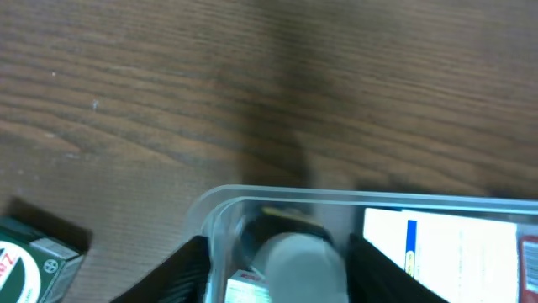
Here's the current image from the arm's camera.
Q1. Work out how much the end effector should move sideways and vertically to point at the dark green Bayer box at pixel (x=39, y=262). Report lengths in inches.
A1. Left: 5.7 inches, down: 2.5 inches.

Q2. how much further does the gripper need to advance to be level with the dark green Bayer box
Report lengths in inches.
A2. Roughly 2.0 inches.

